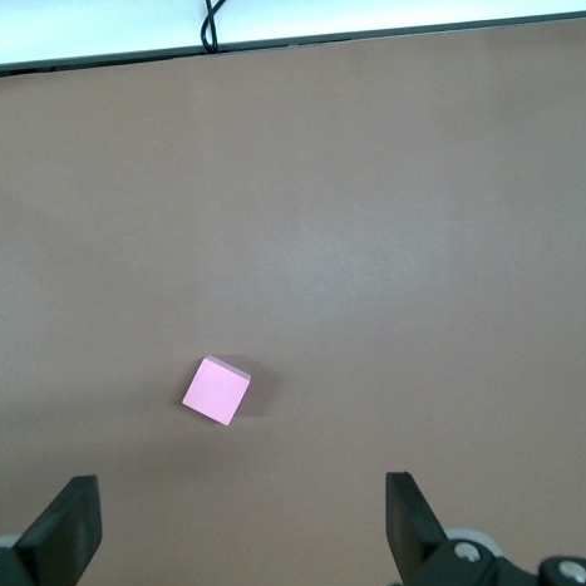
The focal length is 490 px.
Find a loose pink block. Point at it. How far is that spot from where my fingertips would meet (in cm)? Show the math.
Where the fingertips would meet: at (244, 479), depth ≈ 16.4 cm
Loose pink block: at (215, 392), depth ≈ 57.9 cm
Forward = object depth − fingertip depth = 57.9 − 16.4 = 41.5 cm
Right of the fingertips ≈ -6.2 cm
Down from the fingertips ≈ 4.6 cm
Distance = √(forward² + right² + down²) = √(41.5² + (-6.2)² + 4.6²) = 42.2 cm
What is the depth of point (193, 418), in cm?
63.7
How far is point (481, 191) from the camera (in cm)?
65.3
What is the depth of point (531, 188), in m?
0.655
